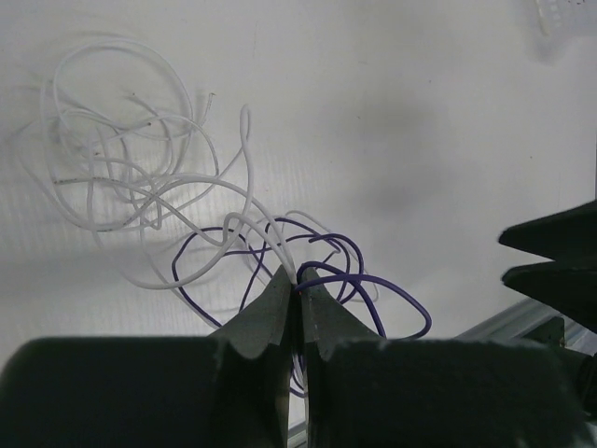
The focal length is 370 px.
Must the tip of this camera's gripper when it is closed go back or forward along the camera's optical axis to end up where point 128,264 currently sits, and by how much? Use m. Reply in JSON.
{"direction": "forward", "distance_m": 0.051}

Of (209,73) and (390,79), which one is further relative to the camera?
(390,79)

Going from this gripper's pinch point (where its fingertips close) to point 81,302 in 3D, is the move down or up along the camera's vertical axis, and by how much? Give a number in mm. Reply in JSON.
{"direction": "down", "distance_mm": 21}

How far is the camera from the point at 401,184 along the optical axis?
32.2 centimetres

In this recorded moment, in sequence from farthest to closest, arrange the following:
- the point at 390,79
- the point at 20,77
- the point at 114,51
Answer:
the point at 390,79 > the point at 114,51 > the point at 20,77

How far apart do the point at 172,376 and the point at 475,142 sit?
0.41 m

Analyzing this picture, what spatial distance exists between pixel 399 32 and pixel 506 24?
0.600ft

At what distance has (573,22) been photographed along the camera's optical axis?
0.49 metres

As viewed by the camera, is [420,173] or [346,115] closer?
[346,115]

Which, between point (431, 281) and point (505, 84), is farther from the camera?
point (505, 84)

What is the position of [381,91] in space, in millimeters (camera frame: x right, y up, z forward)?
(66, 113, 300)

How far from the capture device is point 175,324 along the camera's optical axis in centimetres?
21.8

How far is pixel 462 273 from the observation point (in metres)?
0.39

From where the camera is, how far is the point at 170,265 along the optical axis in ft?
0.70

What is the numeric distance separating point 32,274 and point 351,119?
0.23 metres

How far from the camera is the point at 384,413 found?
29mm

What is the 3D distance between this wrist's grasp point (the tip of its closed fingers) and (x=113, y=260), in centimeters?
10.9

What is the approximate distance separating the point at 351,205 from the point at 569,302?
0.502ft

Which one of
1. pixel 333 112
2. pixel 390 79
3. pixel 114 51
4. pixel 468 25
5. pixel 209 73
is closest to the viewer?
pixel 114 51

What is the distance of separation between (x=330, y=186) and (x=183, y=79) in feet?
0.41

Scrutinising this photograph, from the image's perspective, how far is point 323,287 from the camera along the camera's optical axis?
0.375ft

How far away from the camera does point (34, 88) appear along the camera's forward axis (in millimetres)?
171

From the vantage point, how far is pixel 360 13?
11.09 inches

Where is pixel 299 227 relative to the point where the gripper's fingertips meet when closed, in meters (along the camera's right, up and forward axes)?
(0.001, 0.019, 0.114)

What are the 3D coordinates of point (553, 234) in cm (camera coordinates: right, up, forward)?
(16.1, -0.3, 23.0)

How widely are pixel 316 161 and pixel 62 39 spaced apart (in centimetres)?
16.2

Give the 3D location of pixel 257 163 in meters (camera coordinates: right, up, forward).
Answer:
(-0.028, 0.043, 0.241)
